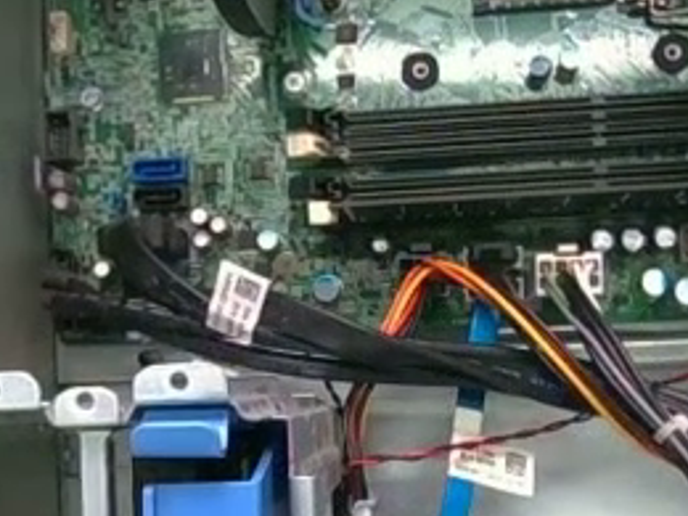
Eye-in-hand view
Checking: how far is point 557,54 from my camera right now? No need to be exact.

13 inches.

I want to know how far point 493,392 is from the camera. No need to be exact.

11 inches.

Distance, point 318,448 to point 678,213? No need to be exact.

6 inches.

